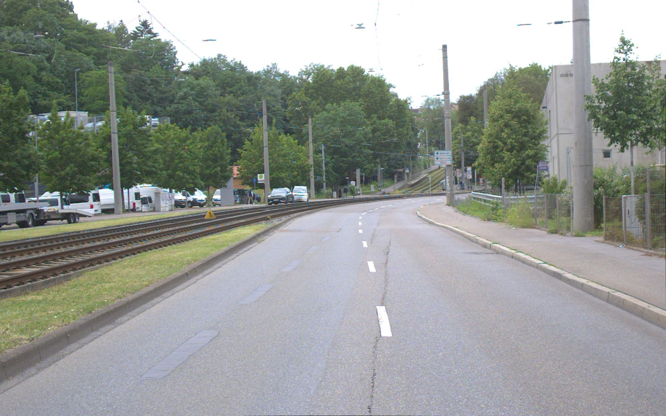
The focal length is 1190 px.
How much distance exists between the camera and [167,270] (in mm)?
20041

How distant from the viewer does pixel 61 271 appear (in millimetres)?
21387

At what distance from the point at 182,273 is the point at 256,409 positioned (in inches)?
438

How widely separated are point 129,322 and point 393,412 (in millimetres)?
5984

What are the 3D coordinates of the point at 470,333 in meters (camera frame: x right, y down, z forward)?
(1.44, 1.33, 12.21)

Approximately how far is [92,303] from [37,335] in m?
3.31

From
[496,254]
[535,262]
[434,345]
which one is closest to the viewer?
[434,345]

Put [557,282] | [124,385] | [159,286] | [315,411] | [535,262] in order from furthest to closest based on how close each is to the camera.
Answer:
[535,262]
[557,282]
[159,286]
[124,385]
[315,411]

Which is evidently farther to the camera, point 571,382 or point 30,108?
point 30,108

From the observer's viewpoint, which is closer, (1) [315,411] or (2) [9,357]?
(1) [315,411]

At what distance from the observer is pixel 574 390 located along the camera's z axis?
896cm

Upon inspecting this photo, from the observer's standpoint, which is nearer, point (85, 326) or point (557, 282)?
point (85, 326)

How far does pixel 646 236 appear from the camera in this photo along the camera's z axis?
82.0 feet

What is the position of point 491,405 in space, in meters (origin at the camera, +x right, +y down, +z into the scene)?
(1.13, 1.42, 8.38)

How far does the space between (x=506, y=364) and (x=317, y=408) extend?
254 cm

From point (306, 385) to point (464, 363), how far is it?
5.76 ft

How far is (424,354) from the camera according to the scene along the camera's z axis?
1075cm

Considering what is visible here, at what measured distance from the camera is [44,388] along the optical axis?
902 cm

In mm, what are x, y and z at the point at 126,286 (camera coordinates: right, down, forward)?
(-2984, 1198, 17327)

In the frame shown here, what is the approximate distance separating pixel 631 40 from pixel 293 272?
50.7 ft

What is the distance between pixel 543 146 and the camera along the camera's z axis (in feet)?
190

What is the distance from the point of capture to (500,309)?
14.6 metres

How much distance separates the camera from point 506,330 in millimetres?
12607
